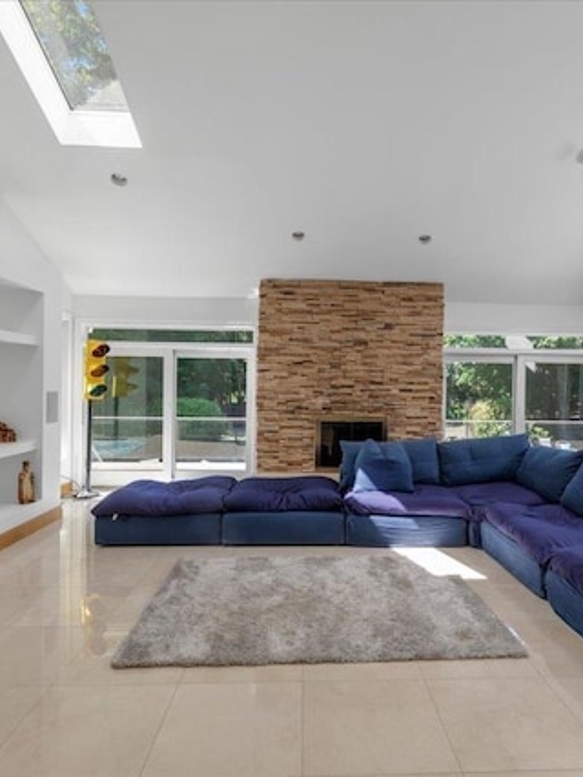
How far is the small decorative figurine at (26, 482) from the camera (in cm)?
471.9
